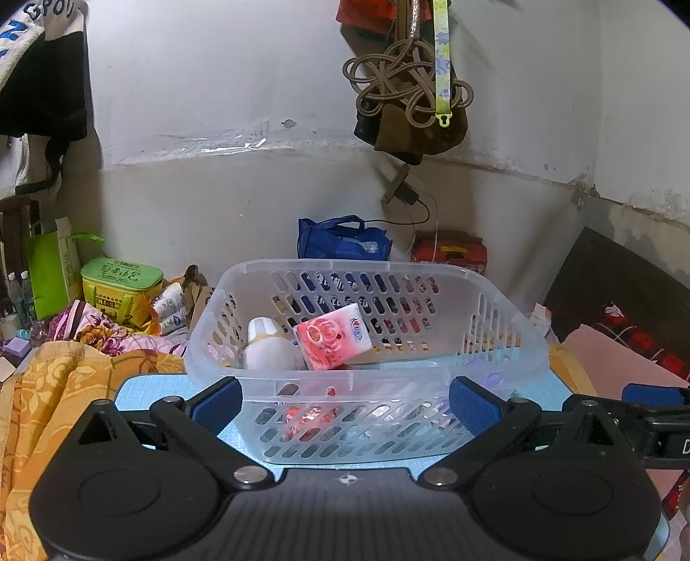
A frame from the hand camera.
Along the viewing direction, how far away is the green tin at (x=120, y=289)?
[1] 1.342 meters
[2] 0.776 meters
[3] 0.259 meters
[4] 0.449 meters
[2]
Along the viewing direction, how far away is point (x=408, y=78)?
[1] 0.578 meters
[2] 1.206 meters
[1]
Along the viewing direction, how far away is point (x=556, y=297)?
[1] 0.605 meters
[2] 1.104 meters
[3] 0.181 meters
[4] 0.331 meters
[2]
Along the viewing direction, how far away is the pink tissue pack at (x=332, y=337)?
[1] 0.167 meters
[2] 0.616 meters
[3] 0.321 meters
[3]
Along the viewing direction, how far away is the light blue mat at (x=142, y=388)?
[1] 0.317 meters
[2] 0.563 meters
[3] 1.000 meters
[1]
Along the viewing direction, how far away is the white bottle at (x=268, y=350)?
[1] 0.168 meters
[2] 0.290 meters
[2]
